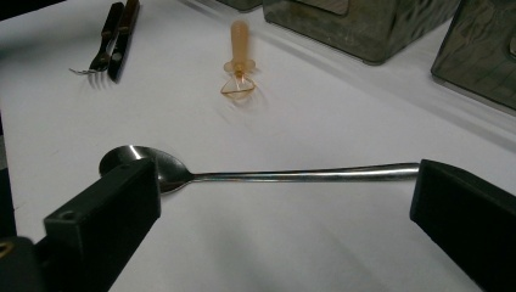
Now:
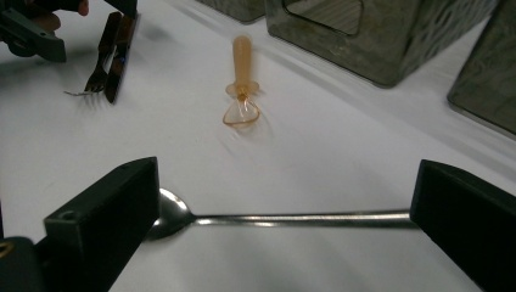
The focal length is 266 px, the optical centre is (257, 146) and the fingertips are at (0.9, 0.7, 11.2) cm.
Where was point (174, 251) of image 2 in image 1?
[173, 204]
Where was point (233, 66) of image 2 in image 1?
[230, 47]
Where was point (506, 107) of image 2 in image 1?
[487, 79]
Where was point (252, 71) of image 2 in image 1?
[249, 51]
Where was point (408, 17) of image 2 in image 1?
out of view
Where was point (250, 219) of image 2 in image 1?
[244, 176]
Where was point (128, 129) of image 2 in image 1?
[130, 103]
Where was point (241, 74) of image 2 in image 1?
[238, 53]
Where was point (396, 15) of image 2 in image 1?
out of view
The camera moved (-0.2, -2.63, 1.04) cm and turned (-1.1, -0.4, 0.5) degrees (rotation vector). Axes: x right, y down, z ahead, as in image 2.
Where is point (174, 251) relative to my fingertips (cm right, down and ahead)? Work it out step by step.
In image 1: (173, 204)
Lens distortion: small
Without the rotation = (173, 204) rotated by (1.1, 0.4, -0.5) degrees = (176, 199)
Shift in y = 199 - 251 = -52 px
Pixels from centre = 199 - 146 = 53 px
Depth = (focal length · move down - pixels from centre · move ahead) / shift = (266 · (-2.63) - 53 · 1.04) / (-52) = (-699.58 - 55.12) / (-52) = -754.7 / (-52) = 14.5 cm
Right of the camera = (x - centre x) · depth / focal length = (174 - 257) · 14.5 / 266 = -4.5 cm
Down from the camera = (y - centre y) · depth / focal length = (251 - 146) · 14.5 / 266 = 5.7 cm
From the fingertips = (right, down, depth) - fingertips = (-4.5, 5.7, 14.5) - (0.9, 0.7, 11.2) = (-5.4, 5.0, 3.3) cm
Would closing now pinch that exact spot? no
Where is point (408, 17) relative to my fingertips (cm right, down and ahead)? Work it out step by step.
In image 1: out of view, so can't triangulate
Estimated depth ≈ 16.5 cm
Right of the camera ≈ 9.5 cm
Down from the camera ≈ -8.1 cm
From the fingertips = (right, down, depth) - fingertips = (9.5, -8.1, 16.5) - (0.9, 0.7, 11.2) = (8.6, -8.8, 5.3) cm
Would closing now pinch that exact spot? no
